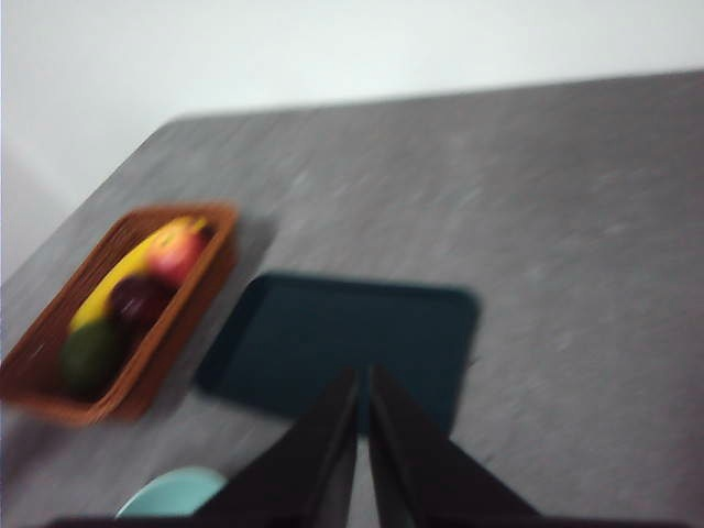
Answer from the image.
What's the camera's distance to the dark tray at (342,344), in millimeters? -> Close to 476mm.
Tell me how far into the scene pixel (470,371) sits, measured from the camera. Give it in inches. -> Depth: 16.4in.
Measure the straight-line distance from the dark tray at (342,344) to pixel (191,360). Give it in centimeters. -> 17.3cm or so.
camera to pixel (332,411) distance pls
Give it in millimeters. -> Close to 96mm.
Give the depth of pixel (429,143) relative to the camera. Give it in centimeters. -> Approximately 65.5cm.
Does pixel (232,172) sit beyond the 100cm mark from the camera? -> nope
